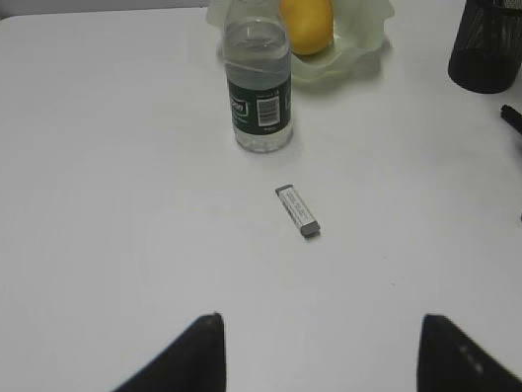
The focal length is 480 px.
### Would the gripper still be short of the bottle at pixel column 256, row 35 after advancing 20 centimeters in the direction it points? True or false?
True.

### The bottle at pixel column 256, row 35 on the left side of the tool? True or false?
True.

